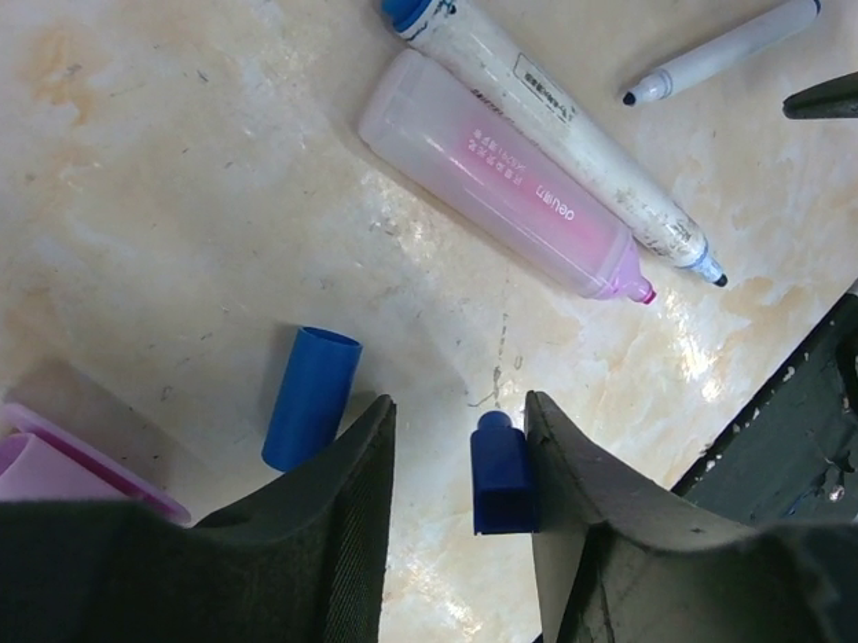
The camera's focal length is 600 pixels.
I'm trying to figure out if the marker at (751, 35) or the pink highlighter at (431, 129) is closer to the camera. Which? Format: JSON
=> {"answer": "pink highlighter"}
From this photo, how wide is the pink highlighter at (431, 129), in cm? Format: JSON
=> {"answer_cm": 2.3}
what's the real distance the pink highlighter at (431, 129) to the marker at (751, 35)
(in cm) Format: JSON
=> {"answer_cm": 12.3}
